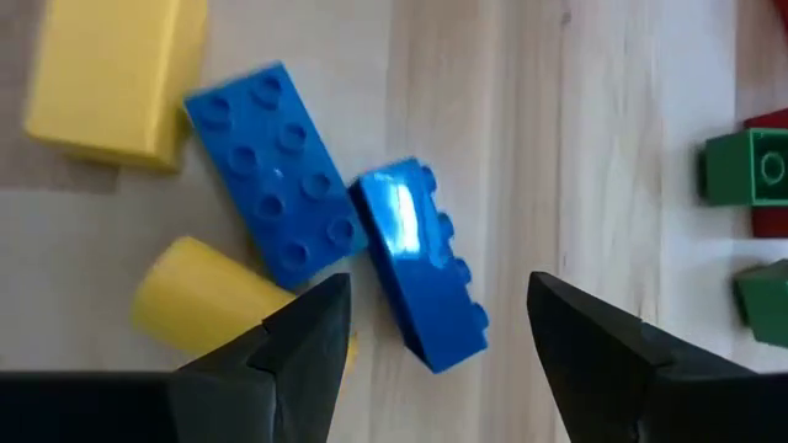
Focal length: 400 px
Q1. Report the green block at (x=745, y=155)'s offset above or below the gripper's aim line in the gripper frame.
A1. Shift 24 millimetres up.

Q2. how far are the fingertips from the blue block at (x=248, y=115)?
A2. I estimate 78 millimetres.

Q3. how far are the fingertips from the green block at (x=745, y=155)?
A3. I estimate 154 millimetres.

